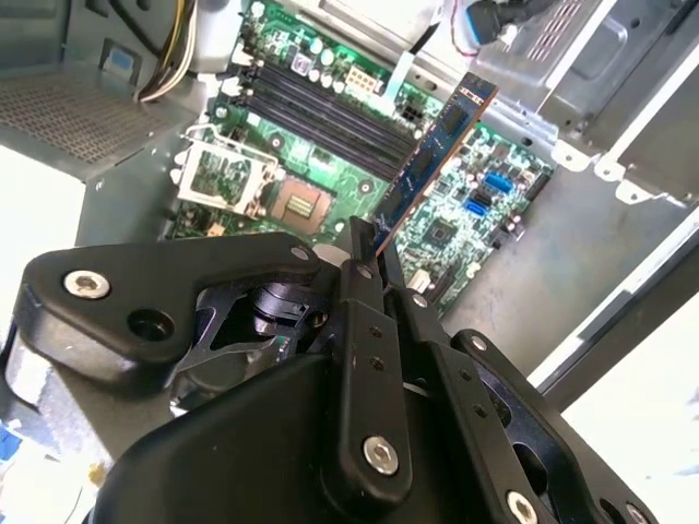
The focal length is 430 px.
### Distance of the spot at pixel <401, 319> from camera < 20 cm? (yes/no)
Yes.

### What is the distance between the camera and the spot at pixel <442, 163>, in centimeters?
13.2

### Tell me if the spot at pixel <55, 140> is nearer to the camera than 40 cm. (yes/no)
Yes.

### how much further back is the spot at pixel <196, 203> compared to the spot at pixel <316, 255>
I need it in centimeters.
22.9

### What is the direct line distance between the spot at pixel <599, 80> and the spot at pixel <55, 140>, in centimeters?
34.0

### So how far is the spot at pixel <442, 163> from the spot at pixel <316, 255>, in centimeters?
5.0

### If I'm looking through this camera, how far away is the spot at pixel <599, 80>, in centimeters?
30.3

